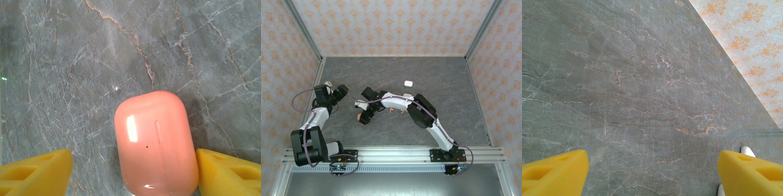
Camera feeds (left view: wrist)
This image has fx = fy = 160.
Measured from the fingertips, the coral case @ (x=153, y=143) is 1.9 centimeters away.
